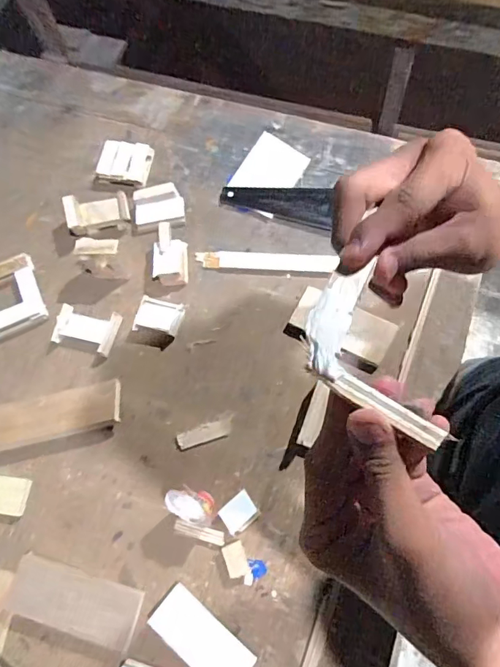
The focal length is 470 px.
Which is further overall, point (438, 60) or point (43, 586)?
point (438, 60)

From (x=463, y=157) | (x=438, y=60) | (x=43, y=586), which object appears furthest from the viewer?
(x=438, y=60)

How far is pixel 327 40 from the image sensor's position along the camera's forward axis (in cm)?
125.0

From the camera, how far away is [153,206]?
793 millimetres

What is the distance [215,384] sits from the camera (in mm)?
705

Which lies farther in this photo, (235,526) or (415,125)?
(415,125)

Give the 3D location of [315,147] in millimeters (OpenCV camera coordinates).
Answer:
(112, -314, 808)

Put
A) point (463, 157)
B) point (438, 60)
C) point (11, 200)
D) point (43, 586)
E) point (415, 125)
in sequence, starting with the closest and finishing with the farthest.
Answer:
1. point (463, 157)
2. point (43, 586)
3. point (11, 200)
4. point (438, 60)
5. point (415, 125)

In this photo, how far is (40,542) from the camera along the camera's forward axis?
2.194 ft

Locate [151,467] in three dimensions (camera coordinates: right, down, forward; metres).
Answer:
(-0.144, 0.195, 0.686)

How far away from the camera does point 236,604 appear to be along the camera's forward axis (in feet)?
2.035

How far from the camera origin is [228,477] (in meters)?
0.679

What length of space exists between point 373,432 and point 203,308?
22.40 inches

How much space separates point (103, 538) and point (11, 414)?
0.225m

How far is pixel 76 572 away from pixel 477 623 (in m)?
0.606

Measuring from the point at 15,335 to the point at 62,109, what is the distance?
43.9 cm

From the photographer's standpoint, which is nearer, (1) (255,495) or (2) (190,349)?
(1) (255,495)

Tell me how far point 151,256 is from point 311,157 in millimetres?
317

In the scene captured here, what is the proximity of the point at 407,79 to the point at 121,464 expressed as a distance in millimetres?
1235

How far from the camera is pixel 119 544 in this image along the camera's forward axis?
659mm

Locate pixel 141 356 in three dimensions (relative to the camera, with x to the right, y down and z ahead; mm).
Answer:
(-167, 37, 735)

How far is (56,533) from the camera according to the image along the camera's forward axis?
67.0 centimetres

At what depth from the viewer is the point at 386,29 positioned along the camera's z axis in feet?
3.763
